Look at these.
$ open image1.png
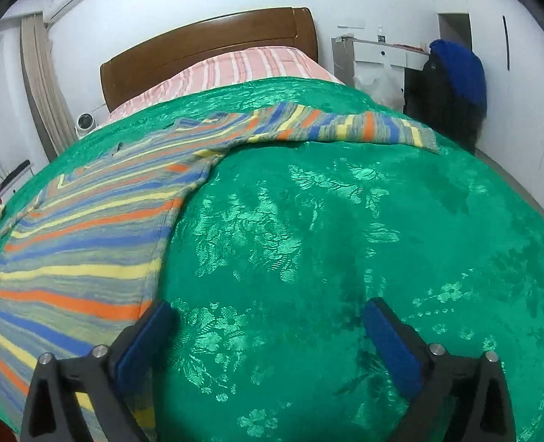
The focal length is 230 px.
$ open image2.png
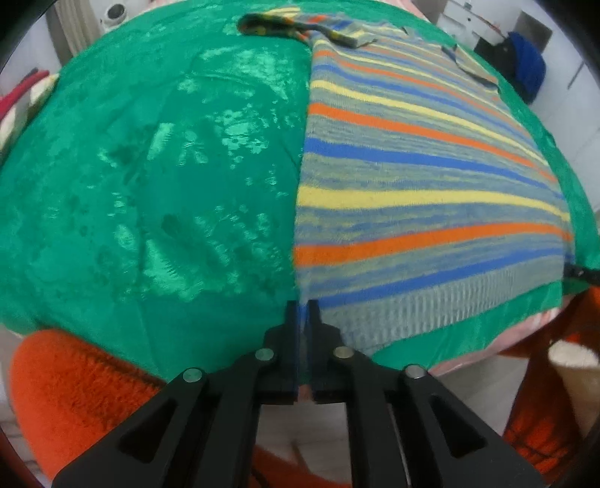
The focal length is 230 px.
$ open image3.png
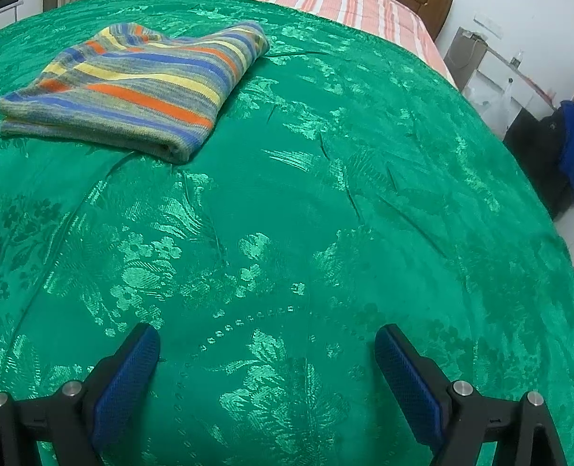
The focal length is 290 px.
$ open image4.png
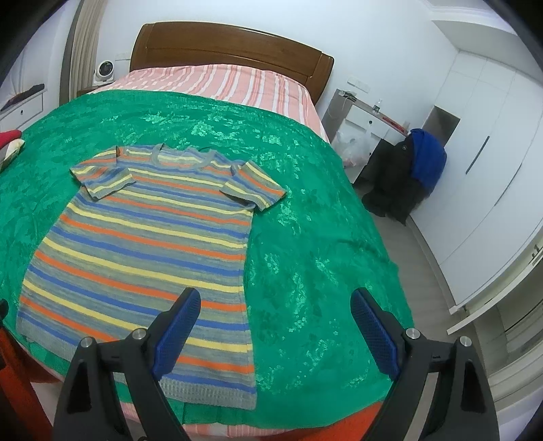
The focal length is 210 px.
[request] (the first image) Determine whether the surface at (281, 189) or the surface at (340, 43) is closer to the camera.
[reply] surface at (281, 189)
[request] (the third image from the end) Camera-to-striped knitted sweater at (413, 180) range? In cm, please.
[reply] 11.9
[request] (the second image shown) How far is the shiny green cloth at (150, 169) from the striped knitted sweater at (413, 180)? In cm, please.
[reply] 15.0
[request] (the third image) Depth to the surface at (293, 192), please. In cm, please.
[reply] 15.9
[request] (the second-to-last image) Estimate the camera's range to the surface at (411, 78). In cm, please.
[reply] 43.4
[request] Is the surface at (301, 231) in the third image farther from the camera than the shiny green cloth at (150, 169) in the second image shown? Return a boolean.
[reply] True
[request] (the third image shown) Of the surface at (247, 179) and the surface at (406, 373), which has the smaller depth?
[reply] surface at (406, 373)
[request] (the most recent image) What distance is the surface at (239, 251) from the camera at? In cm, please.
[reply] 31.9
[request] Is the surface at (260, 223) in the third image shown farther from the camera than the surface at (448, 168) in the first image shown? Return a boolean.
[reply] False
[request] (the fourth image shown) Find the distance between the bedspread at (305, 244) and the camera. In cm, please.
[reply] 39.2
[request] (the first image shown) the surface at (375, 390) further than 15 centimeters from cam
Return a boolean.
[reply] False
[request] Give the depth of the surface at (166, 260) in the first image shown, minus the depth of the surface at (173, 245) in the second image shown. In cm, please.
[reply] 2.8
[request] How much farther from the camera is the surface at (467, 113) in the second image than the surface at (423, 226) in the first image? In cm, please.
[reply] 2.4
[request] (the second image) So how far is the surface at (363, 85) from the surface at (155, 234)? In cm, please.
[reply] 16.9
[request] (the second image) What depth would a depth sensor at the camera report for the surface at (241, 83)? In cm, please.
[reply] 13.0
